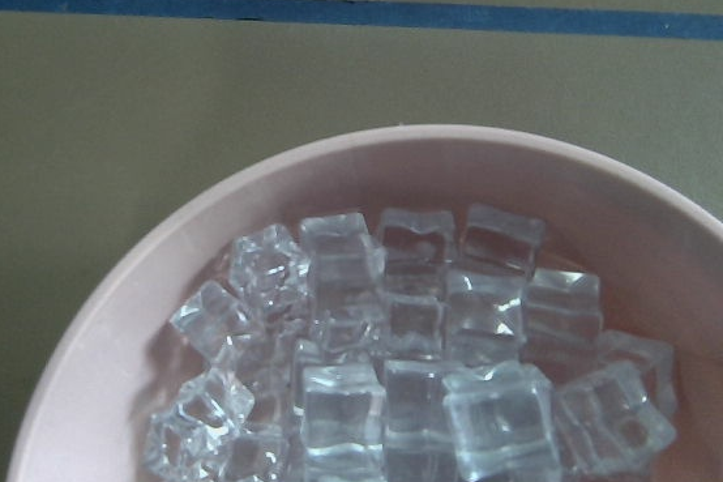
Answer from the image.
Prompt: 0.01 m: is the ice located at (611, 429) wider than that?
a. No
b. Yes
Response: b.

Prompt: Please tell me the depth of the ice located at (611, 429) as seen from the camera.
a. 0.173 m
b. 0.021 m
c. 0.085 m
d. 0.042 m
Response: a.

